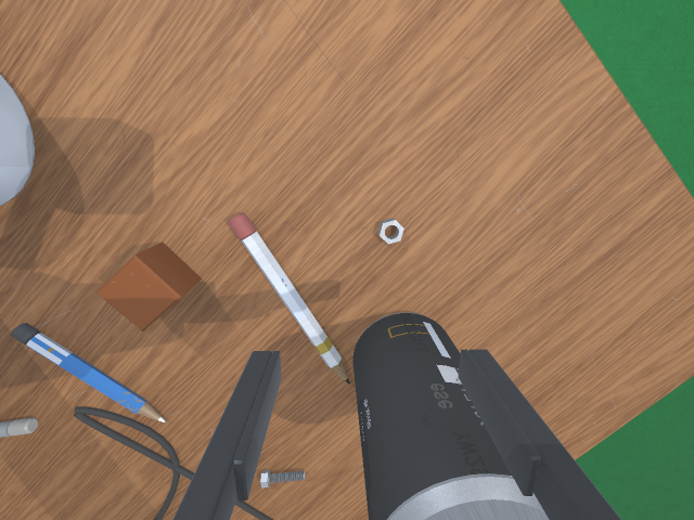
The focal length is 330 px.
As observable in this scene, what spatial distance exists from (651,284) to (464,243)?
0.425 feet

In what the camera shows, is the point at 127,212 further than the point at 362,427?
Yes

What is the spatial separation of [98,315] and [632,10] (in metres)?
1.521

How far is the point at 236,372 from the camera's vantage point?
22.1 centimetres

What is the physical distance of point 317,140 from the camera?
0.182 meters

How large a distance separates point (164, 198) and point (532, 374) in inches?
10.39

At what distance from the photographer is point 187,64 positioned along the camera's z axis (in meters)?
0.169

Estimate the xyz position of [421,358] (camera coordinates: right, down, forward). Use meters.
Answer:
(0.036, 0.048, 0.161)

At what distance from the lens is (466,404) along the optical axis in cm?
13.1

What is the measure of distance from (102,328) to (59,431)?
0.090 metres

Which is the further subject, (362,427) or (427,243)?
(427,243)

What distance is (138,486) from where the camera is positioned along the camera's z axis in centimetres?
24.6

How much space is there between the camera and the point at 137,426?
22.6cm

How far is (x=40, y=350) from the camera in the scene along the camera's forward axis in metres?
0.201

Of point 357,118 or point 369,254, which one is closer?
point 357,118

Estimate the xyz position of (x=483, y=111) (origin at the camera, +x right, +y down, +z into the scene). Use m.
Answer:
(0.074, -0.082, 0.181)

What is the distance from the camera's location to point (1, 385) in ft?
0.711

